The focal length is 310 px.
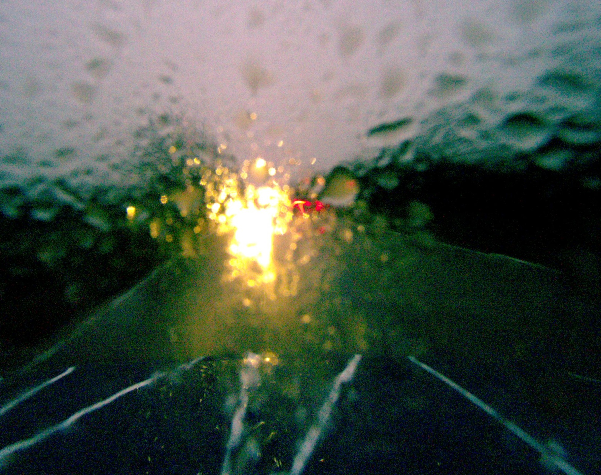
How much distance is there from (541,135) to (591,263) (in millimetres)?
6343

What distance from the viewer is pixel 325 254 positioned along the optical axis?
9149 millimetres

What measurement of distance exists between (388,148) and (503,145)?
14725mm

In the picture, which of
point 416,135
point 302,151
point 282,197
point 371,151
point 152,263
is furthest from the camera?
point 282,197

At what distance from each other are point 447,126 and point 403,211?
5.85 metres

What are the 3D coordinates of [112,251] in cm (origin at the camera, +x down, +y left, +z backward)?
(60, 757, -1146)

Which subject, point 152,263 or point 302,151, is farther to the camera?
point 152,263

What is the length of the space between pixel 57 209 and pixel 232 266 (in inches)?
1131

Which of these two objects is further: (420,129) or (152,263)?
(420,129)

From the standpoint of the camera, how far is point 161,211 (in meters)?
19.7

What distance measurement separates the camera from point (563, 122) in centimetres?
1391

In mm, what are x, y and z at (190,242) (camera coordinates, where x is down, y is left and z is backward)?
(228, 4620, -12305)

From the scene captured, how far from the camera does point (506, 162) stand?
15048 millimetres

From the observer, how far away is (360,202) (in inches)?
1236

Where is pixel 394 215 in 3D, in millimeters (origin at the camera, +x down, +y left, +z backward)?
(-1498, -5975, -21348)

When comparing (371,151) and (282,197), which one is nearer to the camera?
(371,151)

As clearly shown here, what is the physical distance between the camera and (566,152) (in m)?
11.7

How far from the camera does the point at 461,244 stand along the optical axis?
10.7 meters

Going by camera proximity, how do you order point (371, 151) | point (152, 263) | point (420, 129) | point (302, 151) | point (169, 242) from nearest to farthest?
point (302, 151), point (152, 263), point (169, 242), point (420, 129), point (371, 151)

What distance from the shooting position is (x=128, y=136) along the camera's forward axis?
645 inches

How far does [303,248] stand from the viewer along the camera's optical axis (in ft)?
33.6

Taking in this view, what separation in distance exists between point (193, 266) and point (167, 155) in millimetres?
17964

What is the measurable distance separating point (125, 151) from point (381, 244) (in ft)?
50.9
